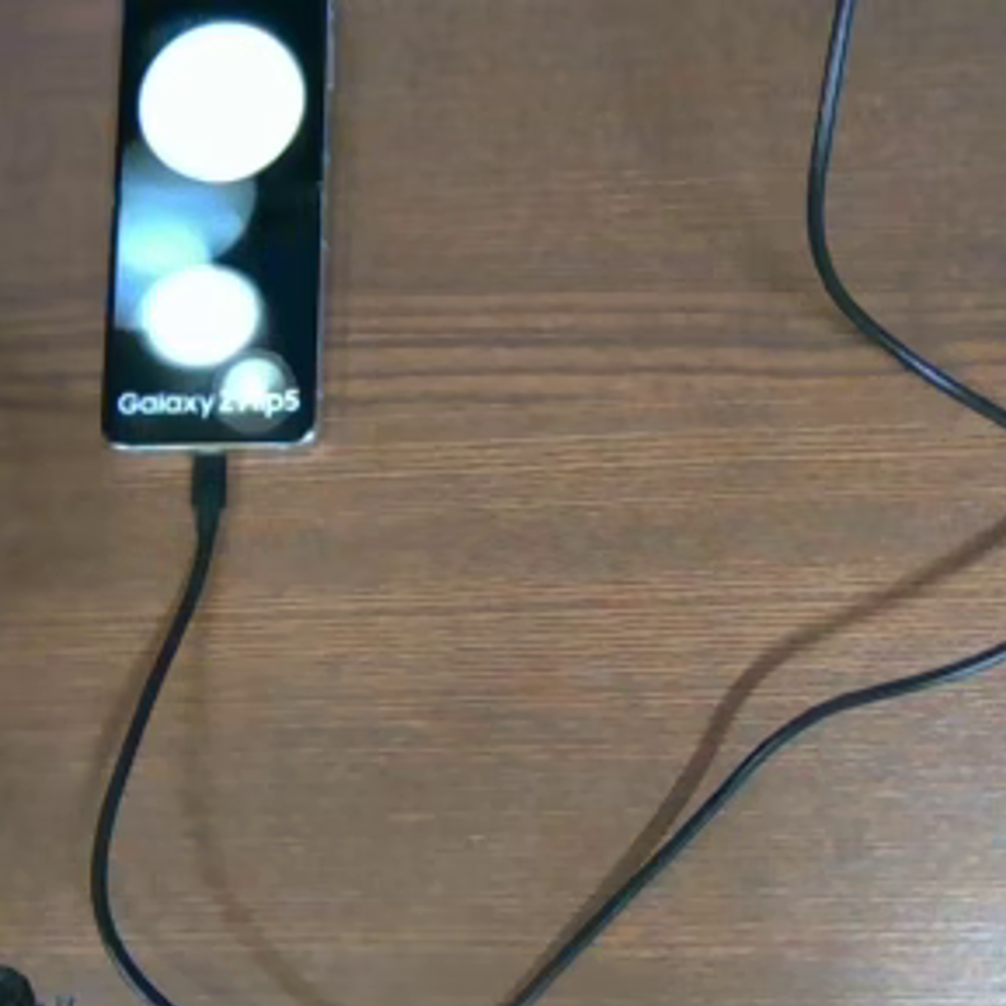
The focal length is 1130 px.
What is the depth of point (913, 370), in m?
0.365
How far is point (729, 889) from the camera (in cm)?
34.6
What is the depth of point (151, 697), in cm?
35.8
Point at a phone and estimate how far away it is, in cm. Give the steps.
Pixel: (228, 57)
Opposite edges: (117, 220), (323, 229)
Size in the image = sqrt((323 - 117)^2 + (229 - 220)^2) = 206 px
Actual size ≈ 7.0 cm
Distance from the camera = focal length * actual size / size in the image = 1130 * 7.0 / 206 = 38.4 cm
